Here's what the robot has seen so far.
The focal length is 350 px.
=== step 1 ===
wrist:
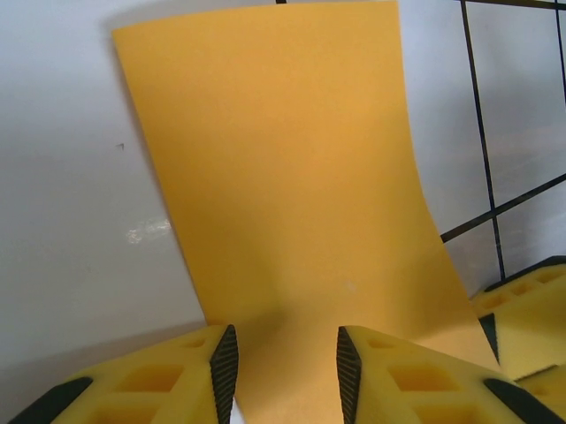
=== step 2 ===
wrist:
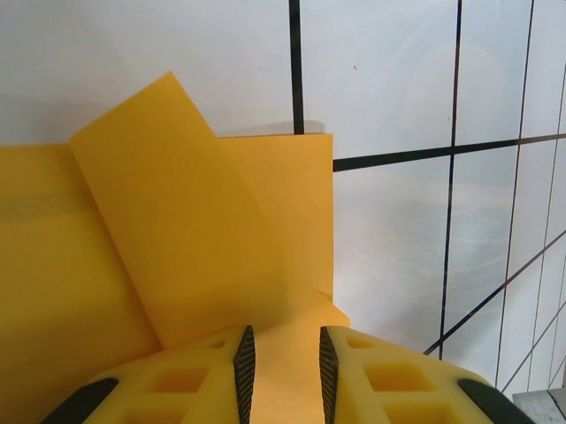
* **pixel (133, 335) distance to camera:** 7.5 cm.
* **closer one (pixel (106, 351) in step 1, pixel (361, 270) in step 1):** Pixel (106, 351) in step 1.
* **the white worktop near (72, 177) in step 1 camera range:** 7.6 cm.
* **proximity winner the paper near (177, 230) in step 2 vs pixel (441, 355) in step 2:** The paper near (177, 230) in step 2.
